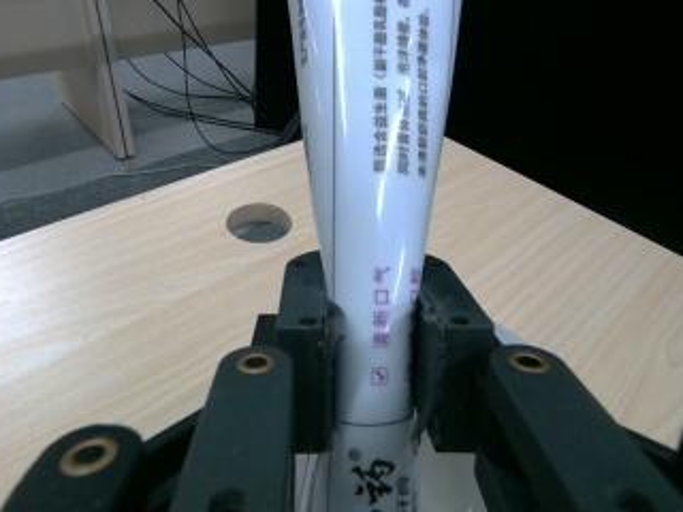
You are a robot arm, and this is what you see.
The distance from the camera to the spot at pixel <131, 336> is 26.0 cm.
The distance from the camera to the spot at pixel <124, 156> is 155.0 cm.
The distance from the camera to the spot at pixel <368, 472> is 8.7 cm.
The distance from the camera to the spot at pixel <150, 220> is 33.7 cm.
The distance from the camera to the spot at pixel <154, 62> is 197.8 cm.
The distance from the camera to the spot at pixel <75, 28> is 125.1 cm.
